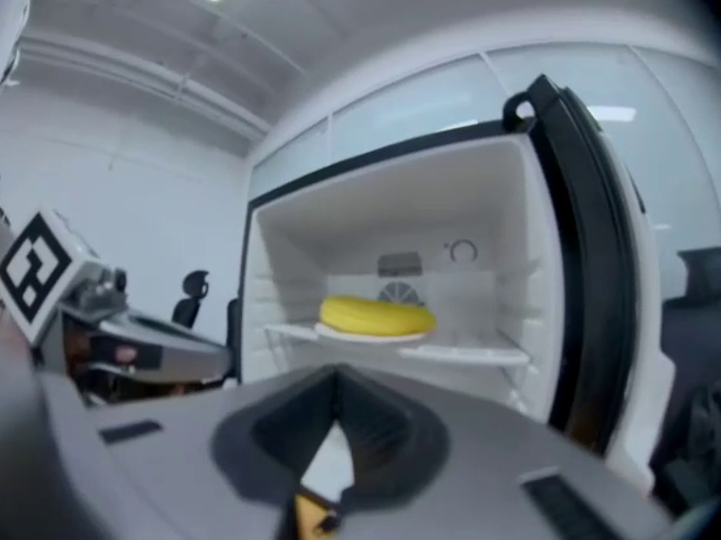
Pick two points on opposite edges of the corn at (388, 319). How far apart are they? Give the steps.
Actual size ≈ 14.2 cm
Endpoints: (321, 311), (435, 326)
Size in the image = √((435 − 321)² + (326 − 311)²) = 115 px
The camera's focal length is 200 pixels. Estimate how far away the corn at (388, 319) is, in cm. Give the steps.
Depth = focal length × actual size ÷ size in the image = 200 × 14.2 ÷ 115 = 24.7 cm
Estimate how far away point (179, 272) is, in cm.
137.5
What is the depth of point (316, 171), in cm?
22.7
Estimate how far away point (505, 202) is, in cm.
16.7
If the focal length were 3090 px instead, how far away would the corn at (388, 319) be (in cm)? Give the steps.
Depth = focal length × actual size ÷ size in the image = 3090 × 14.2 ÷ 115 = 381.5 cm
